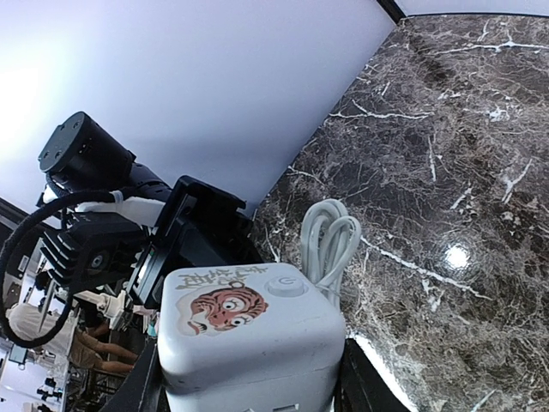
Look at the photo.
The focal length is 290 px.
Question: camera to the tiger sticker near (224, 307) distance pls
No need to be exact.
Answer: 3 inches

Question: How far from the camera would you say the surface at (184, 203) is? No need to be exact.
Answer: 7 inches

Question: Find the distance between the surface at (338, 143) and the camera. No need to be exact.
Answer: 23 inches

